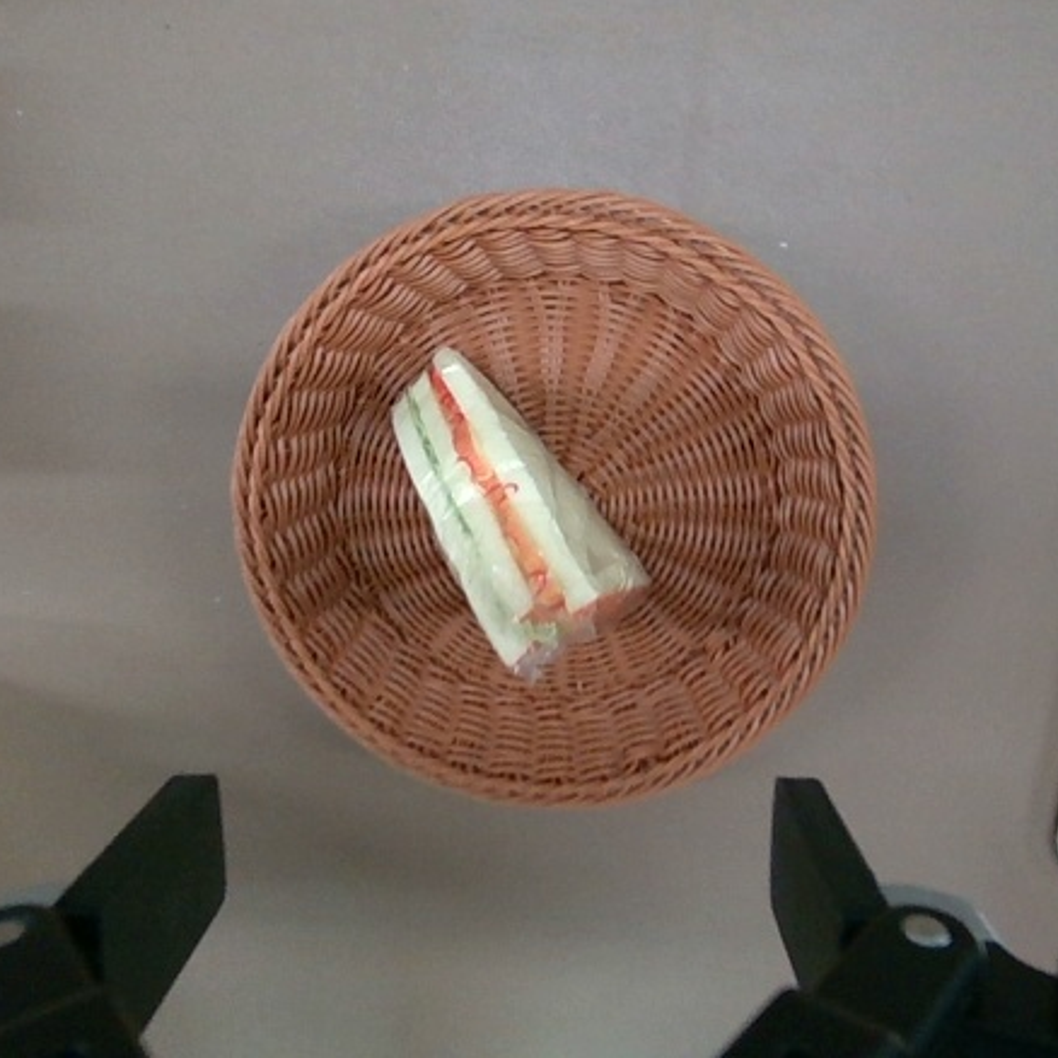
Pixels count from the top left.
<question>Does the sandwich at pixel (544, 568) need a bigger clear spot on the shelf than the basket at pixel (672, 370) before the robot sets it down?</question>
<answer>No.</answer>
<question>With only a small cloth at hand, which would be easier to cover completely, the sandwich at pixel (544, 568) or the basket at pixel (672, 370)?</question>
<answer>The sandwich.</answer>
